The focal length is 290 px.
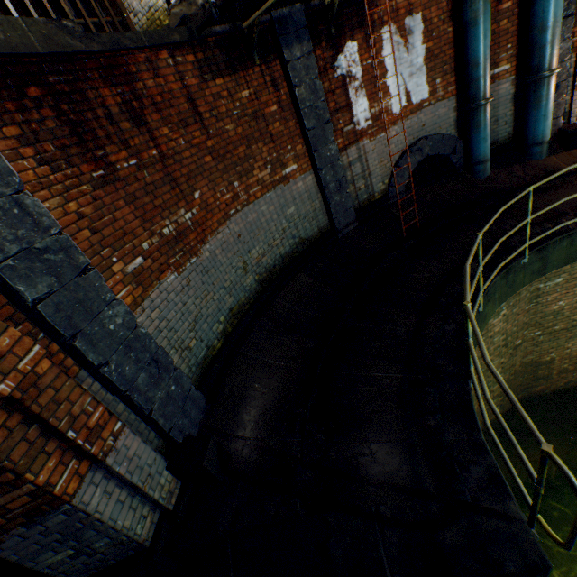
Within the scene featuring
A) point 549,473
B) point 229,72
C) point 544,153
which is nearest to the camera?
point 229,72

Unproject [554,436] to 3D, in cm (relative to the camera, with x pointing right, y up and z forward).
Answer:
(821, -459, 892)

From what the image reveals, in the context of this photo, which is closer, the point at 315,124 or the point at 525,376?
the point at 315,124

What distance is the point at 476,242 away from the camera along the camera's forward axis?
3.69m

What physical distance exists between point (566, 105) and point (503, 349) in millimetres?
5944

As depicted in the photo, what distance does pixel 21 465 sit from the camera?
84.8 inches

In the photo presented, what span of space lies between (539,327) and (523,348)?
0.60 m

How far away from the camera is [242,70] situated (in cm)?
488

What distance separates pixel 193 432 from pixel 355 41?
25.0 ft

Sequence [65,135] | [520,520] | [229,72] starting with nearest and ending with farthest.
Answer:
[520,520]
[65,135]
[229,72]

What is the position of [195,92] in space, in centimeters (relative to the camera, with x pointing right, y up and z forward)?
(-141, 296, 436)

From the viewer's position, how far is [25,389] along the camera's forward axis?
218 centimetres

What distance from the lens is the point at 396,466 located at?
3.07 metres

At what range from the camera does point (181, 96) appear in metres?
4.20

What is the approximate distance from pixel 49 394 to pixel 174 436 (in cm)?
148

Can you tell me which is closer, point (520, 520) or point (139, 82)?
point (520, 520)

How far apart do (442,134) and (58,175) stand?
7.77m

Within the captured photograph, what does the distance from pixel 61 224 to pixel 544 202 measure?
8200mm

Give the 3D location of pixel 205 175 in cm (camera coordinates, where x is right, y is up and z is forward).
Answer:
(-132, 180, 458)

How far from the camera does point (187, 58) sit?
13.9ft

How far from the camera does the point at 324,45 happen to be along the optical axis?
222 inches

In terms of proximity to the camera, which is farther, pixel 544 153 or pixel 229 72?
pixel 544 153

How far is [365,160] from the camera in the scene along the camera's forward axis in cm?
692
